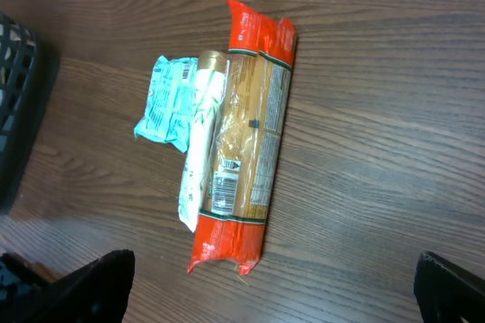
In the actual world, the barcode at (225, 179) is how far from the white label at (269, 142)?
[1] 94 millimeters [2] 66 millimeters
Answer:
[2] 66 millimeters
I'd like to know the width of the barcode at (225, 179).
Answer:
25 millimeters.
Please tell me how long the barcode at (225, 179) is.
[1] 43 millimeters [2] 88 millimeters
Answer:
[1] 43 millimeters
